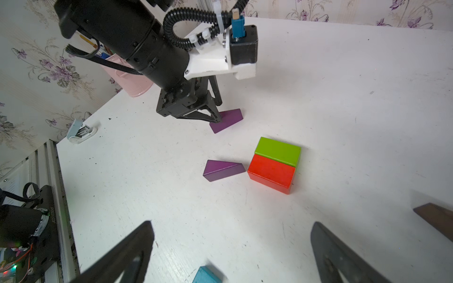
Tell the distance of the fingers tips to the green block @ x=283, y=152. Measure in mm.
I'd put it at 158 mm.
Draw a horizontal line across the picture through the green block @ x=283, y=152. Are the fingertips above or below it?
The fingertips appear below the green block @ x=283, y=152 in the picture.
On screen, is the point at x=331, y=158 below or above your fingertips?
The point at x=331, y=158 appears above the fingertips in the photo.
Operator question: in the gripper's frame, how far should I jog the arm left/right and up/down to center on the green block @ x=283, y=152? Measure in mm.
Shift 79 mm right and 28 mm down.
